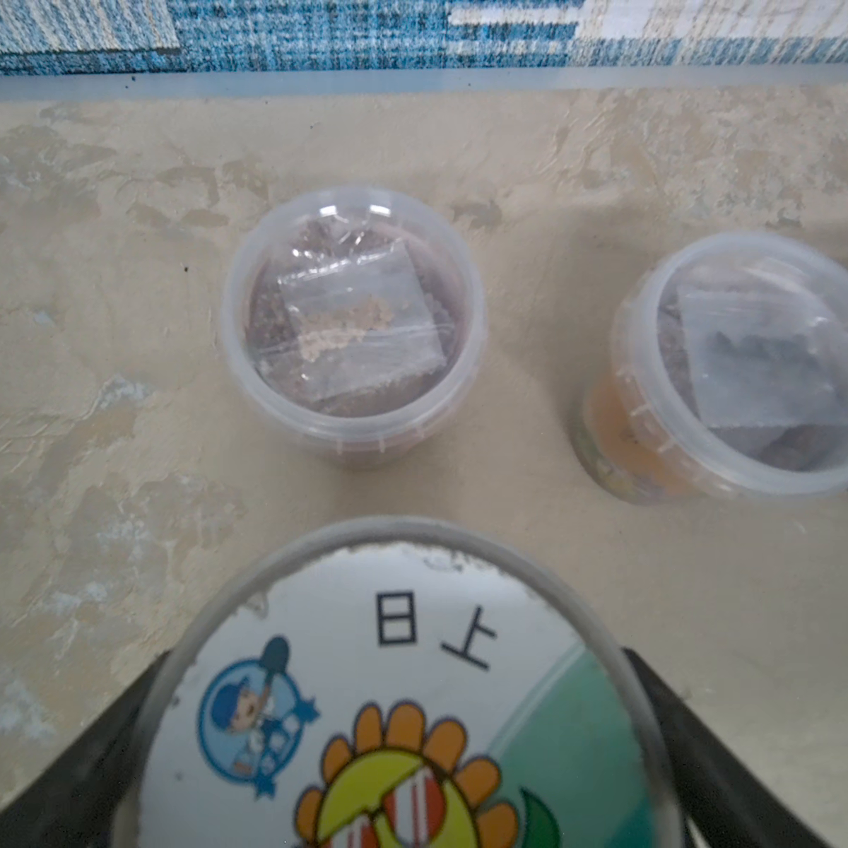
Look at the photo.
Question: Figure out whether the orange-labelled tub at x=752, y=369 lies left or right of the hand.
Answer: Right

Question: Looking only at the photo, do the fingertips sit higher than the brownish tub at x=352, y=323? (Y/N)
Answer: N

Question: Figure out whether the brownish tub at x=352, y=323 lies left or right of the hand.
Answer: Left

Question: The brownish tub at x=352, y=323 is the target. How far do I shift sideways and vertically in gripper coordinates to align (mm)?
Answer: 12 mm left, then 53 mm up

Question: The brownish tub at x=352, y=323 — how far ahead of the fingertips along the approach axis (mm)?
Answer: 61 mm

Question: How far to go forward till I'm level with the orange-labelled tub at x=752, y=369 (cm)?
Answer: 5.7 cm

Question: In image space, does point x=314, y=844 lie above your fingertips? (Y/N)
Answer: N

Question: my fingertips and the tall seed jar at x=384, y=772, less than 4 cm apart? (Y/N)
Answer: Y

